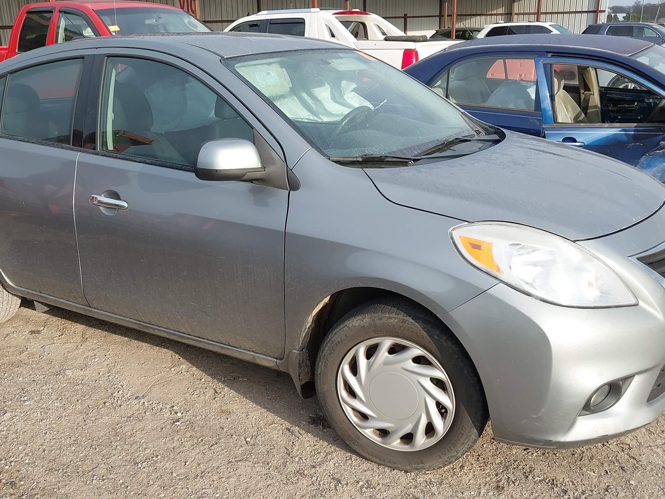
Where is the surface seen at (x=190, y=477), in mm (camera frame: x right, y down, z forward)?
(-579, 931, 2829)

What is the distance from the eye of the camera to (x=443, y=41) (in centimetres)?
1406

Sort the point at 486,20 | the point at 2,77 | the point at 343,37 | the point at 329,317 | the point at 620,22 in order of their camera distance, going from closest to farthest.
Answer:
the point at 329,317
the point at 2,77
the point at 343,37
the point at 620,22
the point at 486,20

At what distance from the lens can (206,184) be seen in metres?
3.01

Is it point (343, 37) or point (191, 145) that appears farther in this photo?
point (343, 37)

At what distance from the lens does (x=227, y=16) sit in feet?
86.2

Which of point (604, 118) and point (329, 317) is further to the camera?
point (604, 118)

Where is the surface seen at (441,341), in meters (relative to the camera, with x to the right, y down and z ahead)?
(0.39, 0.33, 2.53)

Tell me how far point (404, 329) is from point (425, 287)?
0.64 feet

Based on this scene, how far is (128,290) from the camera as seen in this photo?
337 cm

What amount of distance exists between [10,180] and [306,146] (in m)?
1.78

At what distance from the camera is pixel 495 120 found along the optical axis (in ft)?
18.3

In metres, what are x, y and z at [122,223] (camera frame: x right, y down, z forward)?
(-0.98, -0.12, 3.24)

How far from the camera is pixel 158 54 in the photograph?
3.28 m

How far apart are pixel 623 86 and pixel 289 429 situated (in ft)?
13.0

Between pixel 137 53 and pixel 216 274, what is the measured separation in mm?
1164

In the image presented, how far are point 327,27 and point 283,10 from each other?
177cm

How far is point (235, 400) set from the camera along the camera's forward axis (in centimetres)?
340

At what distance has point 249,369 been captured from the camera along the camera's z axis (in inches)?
146

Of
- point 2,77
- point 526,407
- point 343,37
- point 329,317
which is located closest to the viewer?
point 526,407

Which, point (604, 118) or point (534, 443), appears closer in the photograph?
point (534, 443)

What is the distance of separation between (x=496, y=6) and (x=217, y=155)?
3369 centimetres

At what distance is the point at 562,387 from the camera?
94.3 inches
